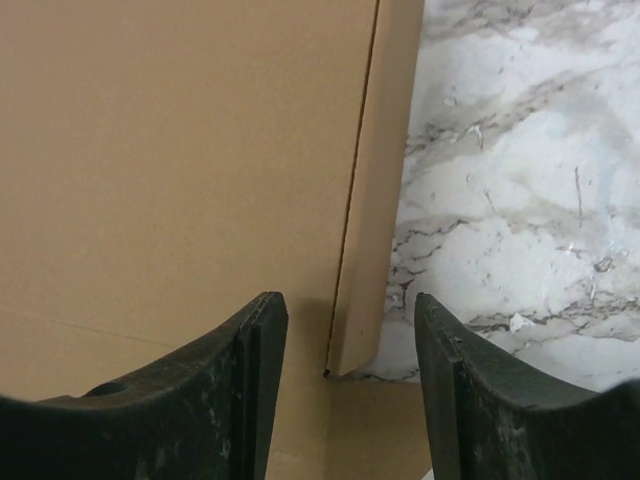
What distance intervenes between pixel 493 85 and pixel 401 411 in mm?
154

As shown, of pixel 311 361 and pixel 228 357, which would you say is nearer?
pixel 228 357

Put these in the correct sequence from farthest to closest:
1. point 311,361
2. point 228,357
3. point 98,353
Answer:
1. point 98,353
2. point 311,361
3. point 228,357

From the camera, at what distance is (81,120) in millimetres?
207

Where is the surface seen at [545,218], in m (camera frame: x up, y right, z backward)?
(0.010, 0.101, -0.193)

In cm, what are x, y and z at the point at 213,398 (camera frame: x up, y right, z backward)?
(-2.8, -1.9, -8.2)

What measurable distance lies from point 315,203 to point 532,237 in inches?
4.00

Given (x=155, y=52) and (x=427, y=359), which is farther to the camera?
(x=155, y=52)

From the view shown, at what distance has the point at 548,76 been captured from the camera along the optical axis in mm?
201

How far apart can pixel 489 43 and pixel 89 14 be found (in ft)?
0.601

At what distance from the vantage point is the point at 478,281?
20.0 cm

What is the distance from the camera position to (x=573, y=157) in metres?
0.192

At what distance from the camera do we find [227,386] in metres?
0.089

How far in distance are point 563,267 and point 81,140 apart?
0.216 metres

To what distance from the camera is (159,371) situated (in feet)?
0.284

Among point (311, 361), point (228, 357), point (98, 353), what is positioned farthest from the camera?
point (98, 353)

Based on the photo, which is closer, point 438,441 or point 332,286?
point 438,441

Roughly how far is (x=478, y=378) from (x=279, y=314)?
0.074 metres

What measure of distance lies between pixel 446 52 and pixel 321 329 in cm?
15.1

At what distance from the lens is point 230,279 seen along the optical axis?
0.174 metres

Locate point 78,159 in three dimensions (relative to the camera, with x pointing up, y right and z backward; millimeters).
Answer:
(35, -103, -205)

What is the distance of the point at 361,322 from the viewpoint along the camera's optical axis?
17.3 centimetres

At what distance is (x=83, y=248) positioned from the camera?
7.86 inches
